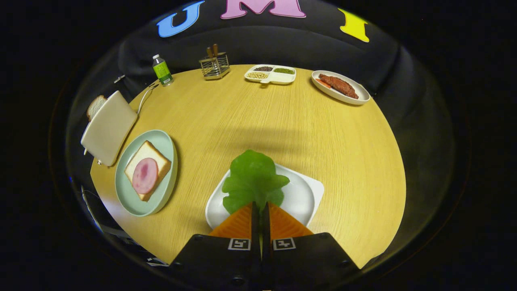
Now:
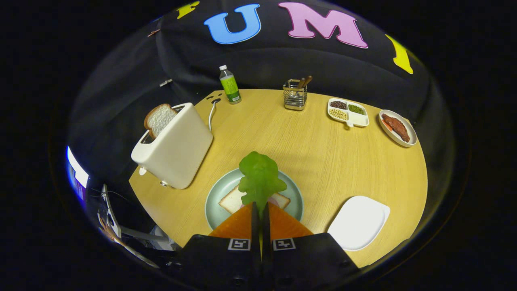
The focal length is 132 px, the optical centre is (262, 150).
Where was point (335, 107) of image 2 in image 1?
[256, 71]
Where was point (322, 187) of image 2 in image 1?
[210, 148]
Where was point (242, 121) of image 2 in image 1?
[164, 99]
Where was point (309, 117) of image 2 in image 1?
[225, 83]
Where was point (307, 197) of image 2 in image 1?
[192, 161]
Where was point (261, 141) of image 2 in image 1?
[170, 112]
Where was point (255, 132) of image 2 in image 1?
[169, 106]
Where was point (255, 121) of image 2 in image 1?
[173, 97]
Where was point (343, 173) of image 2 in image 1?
[240, 132]
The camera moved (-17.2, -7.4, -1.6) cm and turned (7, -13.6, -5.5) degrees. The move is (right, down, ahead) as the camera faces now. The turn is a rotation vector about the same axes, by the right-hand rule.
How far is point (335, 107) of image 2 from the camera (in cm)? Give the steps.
Same point in image 1: (256, 71)
Lens distortion: too large to triangulate
Estimated depth ≈ 42.0 cm
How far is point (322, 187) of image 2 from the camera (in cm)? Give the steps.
Same point in image 1: (210, 148)
Lens distortion: too large to triangulate
Estimated depth ≈ 26.2 cm
